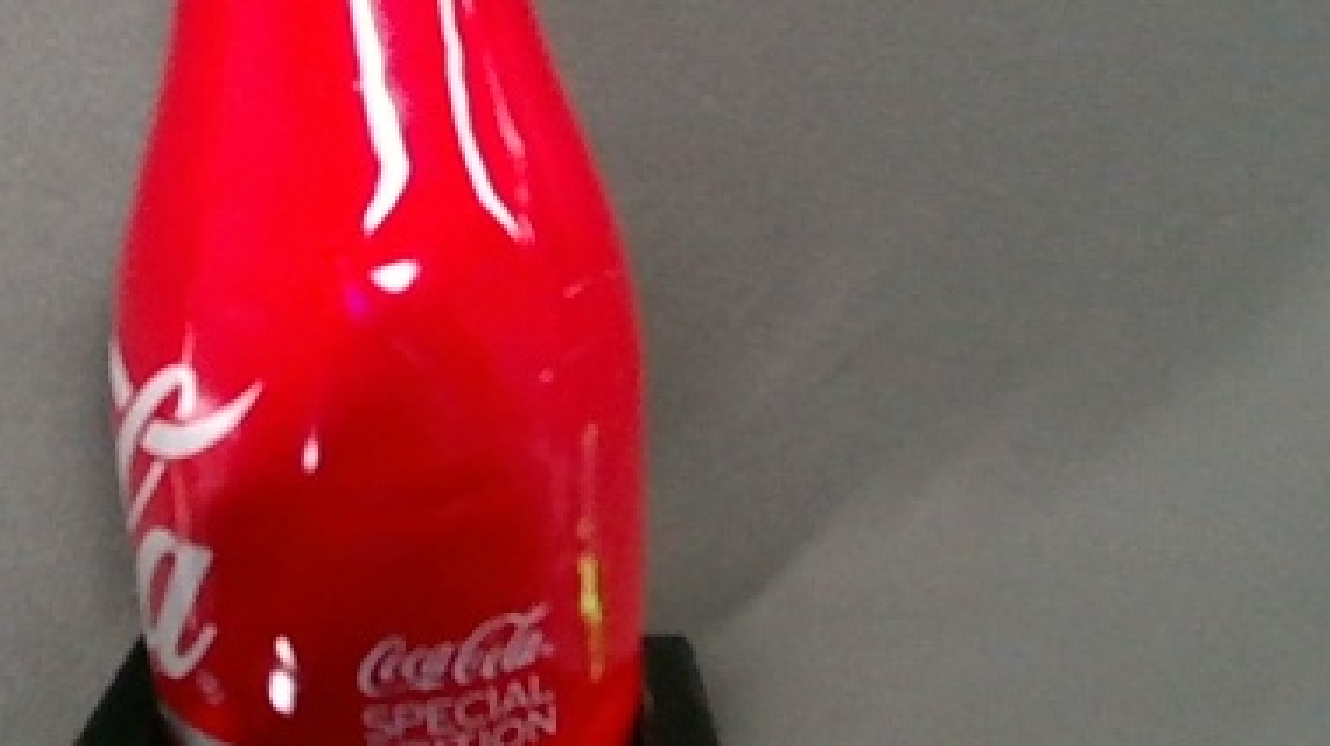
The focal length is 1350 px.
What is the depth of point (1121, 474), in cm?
17.0
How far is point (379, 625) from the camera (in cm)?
10.8
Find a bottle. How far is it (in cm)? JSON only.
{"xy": [376, 380], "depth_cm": 10.4}
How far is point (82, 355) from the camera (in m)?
0.145
